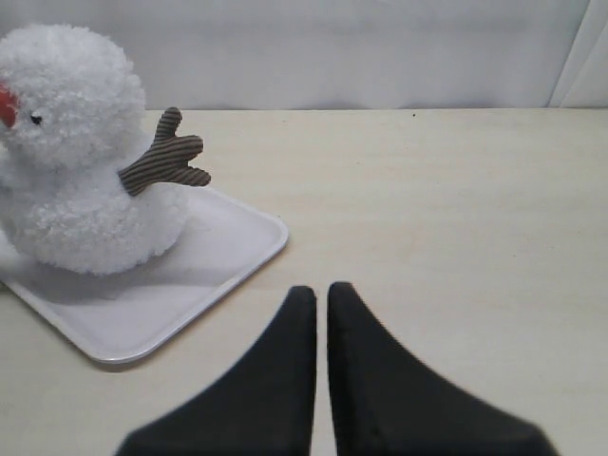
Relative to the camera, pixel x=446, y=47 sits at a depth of 62.3cm.
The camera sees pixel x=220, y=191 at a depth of 49.9cm.
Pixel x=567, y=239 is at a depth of 43.2cm.
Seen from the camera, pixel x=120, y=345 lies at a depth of 33.1cm.
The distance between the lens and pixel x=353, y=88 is 66.2cm.
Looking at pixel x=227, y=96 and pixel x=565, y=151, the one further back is pixel x=227, y=96.
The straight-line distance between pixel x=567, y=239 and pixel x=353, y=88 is 34.8cm.
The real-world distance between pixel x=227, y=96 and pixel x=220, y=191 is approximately 23.0cm.
